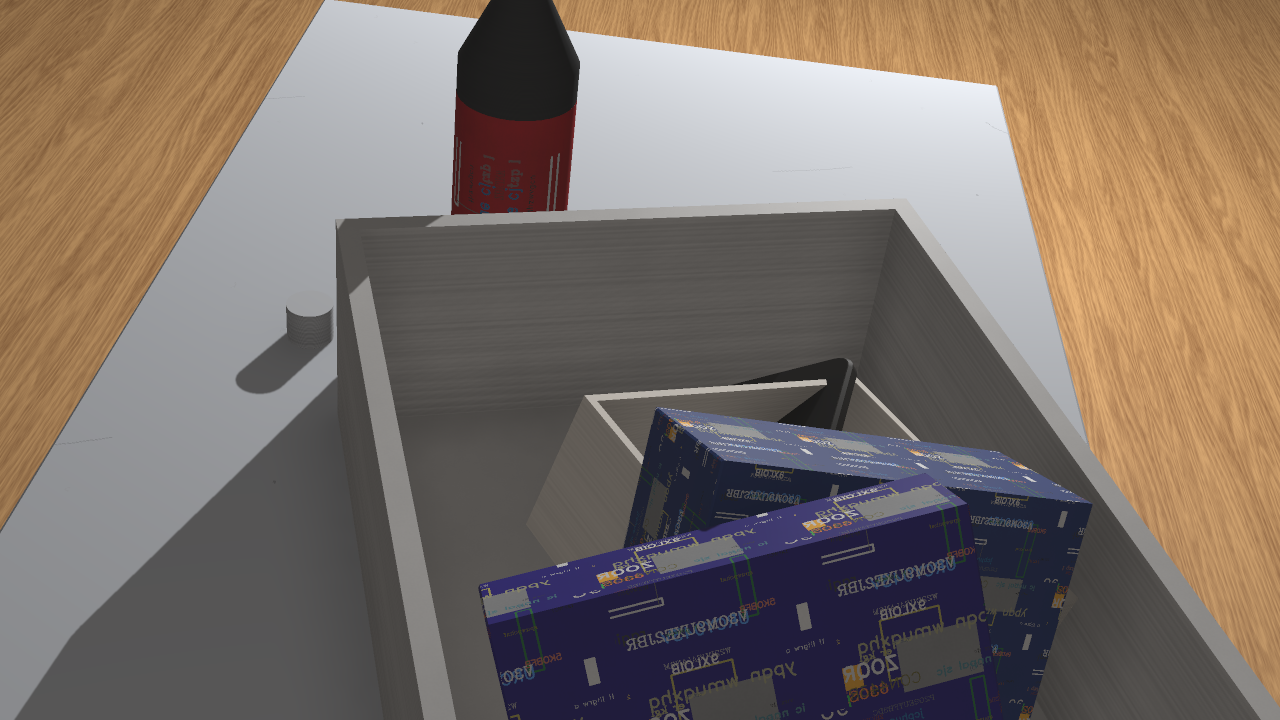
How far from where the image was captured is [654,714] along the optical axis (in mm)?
503

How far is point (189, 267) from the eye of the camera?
92.4cm

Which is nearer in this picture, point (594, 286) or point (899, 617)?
point (899, 617)

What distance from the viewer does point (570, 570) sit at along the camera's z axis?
1.711ft

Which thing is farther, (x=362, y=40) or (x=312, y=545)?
(x=362, y=40)

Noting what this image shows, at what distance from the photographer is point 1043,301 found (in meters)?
0.993

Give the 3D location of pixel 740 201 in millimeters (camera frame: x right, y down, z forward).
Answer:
(68, -107, 1056)

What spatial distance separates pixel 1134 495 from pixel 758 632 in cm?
148.0

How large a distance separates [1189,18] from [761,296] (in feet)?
8.564

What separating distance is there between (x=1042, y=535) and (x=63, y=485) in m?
0.463

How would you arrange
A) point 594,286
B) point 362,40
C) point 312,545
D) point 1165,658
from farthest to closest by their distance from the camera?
point 362,40 → point 594,286 → point 312,545 → point 1165,658

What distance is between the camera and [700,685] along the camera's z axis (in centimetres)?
50.4

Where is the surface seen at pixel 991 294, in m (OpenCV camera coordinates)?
(0.223, -0.042, 0.993)

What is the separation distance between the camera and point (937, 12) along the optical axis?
9.937 feet

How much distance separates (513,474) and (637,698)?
0.308 m

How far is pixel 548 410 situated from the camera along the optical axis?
2.769ft

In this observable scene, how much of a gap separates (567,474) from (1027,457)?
21.1 centimetres

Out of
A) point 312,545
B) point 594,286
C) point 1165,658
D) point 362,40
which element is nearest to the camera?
point 1165,658

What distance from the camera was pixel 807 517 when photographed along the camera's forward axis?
1.725ft

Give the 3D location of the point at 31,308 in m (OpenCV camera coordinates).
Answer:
(-0.757, -0.064, 1.946)

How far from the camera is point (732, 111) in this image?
1164 millimetres

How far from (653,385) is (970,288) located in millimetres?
185

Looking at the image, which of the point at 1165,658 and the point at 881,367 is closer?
the point at 1165,658
